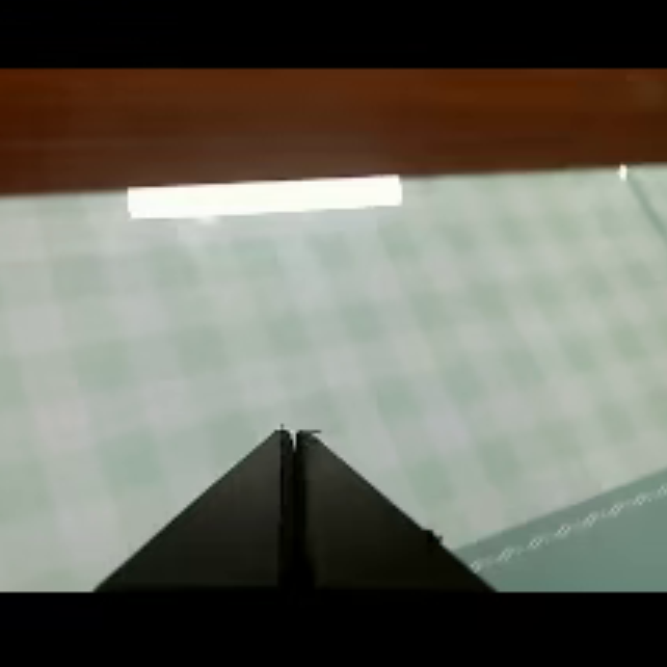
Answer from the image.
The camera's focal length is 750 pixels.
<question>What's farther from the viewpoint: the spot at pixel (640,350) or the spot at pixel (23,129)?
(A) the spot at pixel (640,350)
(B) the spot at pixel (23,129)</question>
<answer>(A)</answer>
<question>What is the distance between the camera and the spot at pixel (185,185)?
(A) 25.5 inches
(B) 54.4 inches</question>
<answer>(A)</answer>
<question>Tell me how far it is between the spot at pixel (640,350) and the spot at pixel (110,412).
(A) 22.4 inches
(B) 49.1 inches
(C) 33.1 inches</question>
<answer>(A)</answer>
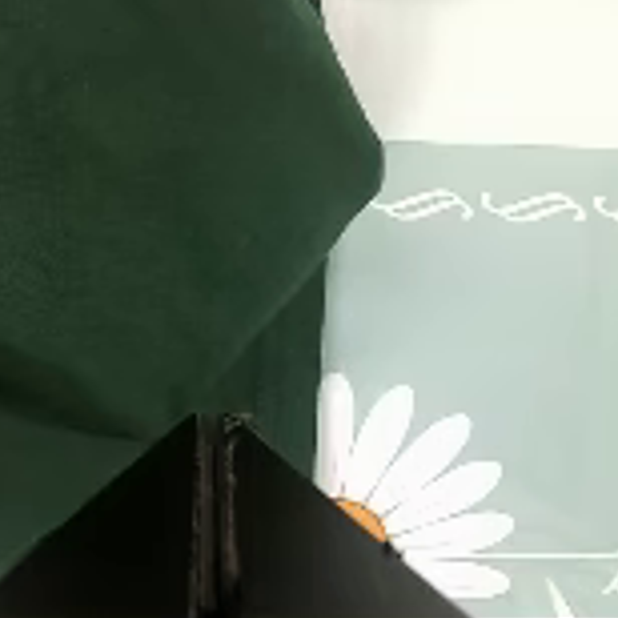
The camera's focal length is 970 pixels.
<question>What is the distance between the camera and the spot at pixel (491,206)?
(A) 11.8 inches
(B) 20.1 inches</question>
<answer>(A)</answer>
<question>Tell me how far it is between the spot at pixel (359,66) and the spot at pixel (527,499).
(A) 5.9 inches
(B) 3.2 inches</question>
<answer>(A)</answer>
